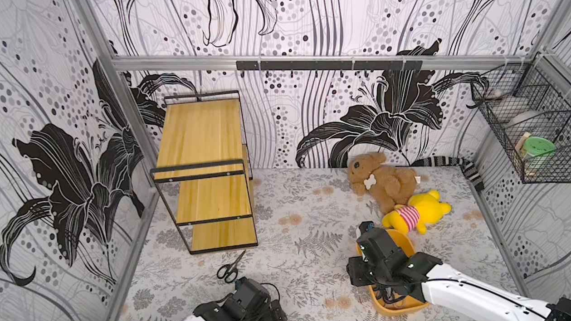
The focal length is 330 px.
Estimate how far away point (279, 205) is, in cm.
113.2
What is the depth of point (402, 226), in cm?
100.1
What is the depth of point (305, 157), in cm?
124.0
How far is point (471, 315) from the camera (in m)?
0.528
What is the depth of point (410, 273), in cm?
60.1
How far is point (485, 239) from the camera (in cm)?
104.2
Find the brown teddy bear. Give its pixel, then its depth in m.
(390, 187), 1.034 m
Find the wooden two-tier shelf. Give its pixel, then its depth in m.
(207, 188), 0.949 m
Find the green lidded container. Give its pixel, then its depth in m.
(535, 146), 0.809 m
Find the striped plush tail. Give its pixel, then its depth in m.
(470, 172), 1.233 m
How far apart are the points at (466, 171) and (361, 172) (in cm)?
43.5
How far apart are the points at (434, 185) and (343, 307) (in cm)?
57.9
